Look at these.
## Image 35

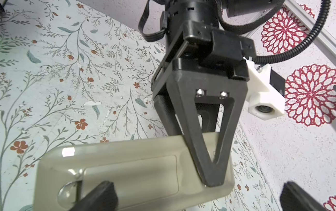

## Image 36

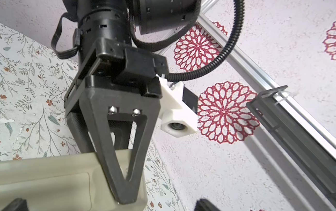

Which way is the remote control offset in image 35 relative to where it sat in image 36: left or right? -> Right
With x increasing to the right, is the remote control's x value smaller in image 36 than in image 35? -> Yes
